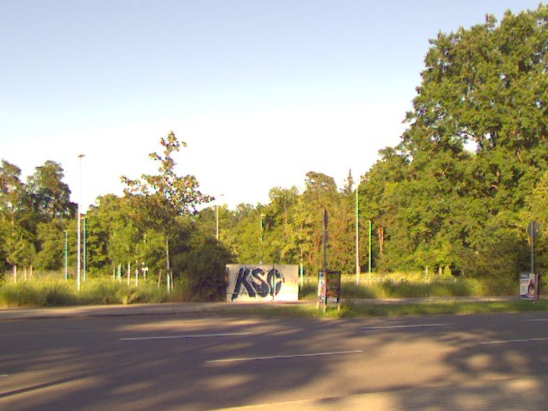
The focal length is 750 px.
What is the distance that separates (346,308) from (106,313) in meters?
6.97

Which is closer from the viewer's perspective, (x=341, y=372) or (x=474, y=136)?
(x=341, y=372)

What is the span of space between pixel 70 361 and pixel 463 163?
47.5 m

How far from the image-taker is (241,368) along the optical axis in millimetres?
9805

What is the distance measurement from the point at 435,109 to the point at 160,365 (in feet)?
182

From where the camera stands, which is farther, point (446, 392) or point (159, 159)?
point (159, 159)

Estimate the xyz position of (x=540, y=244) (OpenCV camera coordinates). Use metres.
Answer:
(14.10, 2.06, 41.03)

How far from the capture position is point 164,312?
20.1 meters

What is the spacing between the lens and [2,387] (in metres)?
8.15

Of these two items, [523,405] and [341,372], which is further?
[341,372]

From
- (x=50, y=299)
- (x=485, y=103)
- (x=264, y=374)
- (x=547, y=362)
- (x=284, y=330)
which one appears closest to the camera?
(x=264, y=374)

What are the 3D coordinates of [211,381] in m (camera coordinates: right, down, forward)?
(-0.75, 2.02, 8.76)

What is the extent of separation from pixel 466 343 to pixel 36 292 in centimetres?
1606

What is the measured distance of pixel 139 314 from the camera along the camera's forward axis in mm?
19420

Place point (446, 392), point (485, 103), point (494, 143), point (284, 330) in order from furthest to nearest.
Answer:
point (485, 103)
point (494, 143)
point (284, 330)
point (446, 392)

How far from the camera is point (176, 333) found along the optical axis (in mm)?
14116

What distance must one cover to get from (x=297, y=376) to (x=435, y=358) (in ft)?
9.41

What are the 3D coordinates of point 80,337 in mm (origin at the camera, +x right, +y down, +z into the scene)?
(-3515, 2298, 13230)

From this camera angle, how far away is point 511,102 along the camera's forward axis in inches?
2036

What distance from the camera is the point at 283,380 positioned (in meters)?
8.94

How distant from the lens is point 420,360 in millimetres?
10897

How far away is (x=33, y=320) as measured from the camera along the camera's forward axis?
55.9ft

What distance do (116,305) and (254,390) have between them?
14.5m
